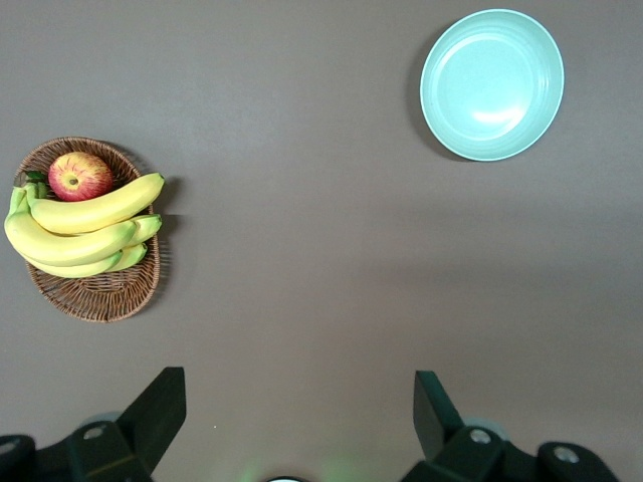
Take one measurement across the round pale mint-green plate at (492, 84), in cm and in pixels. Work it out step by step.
Physical size: about 20.0 cm
Edge pixels: (419, 85), (564, 85)
Size in the image = 564 - 419 = 145 px
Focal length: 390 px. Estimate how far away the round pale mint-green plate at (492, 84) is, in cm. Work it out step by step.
Depth = focal length * physical size / size in the image = 390 * 20.0 / 145 = 53.8 cm
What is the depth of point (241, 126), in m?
0.568
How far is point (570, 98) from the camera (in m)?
0.559
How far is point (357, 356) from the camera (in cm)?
64.6
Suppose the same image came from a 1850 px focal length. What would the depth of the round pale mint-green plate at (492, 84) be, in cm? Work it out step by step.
Depth = focal length * physical size / size in the image = 1850 * 20.0 / 145 = 255.2 cm
